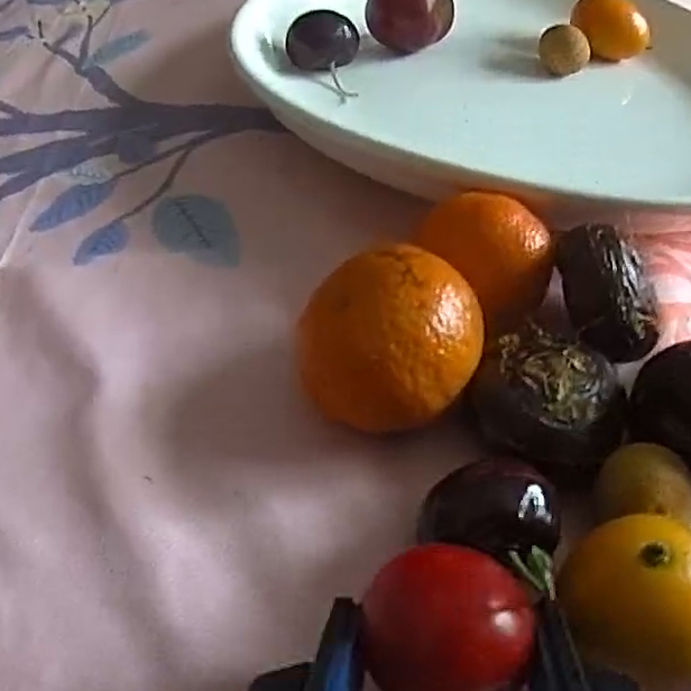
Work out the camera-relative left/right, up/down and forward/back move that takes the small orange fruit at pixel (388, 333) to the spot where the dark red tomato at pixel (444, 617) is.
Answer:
Right by 1.2 centimeters, down by 5.1 centimeters, back by 4.4 centimeters
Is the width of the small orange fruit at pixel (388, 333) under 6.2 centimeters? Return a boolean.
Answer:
True
